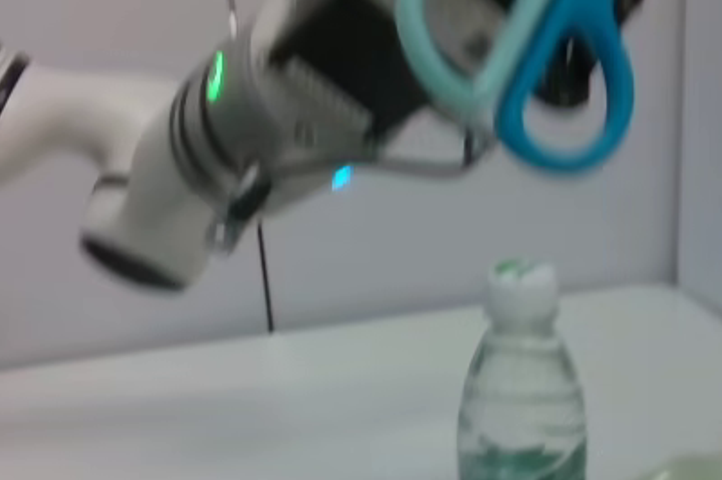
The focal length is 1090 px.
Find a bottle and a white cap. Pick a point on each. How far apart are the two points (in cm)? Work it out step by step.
Bottle: pixel (520, 414), depth: about 47.4 cm
White cap: pixel (520, 286), depth: about 45.6 cm
Gap in the image plane: about 5.4 cm
Depth gap = 47.4 - 45.6 = 1.8 cm
Total distance = sqrt(gap in the image plane^2 + depth gap^2) = sqrt(5.4^2 + 1.8^2) = 5.7 cm
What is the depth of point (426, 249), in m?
0.921
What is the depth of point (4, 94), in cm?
47.0
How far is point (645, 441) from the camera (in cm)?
70.8
